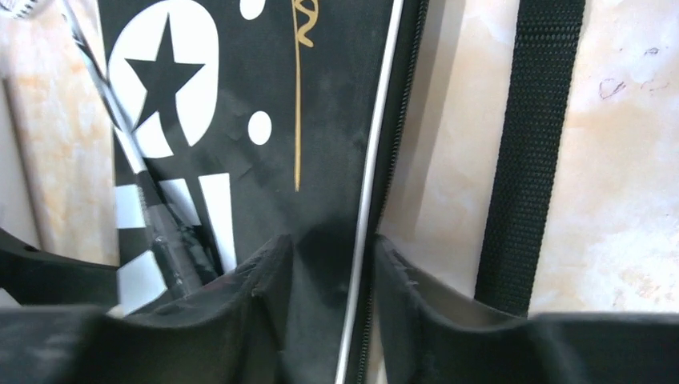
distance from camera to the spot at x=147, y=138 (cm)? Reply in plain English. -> Estimated at 21.3 cm.
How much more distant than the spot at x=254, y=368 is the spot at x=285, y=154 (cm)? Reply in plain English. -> I'd say 8.9 cm.
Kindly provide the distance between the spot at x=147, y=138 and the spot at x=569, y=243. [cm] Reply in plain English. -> About 22.5 cm.
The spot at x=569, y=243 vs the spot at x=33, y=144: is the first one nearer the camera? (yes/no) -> Yes.
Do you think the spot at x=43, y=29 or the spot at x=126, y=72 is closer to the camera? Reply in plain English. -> Going with the spot at x=126, y=72.
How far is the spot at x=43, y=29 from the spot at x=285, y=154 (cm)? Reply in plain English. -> It comes to 31.0 cm.
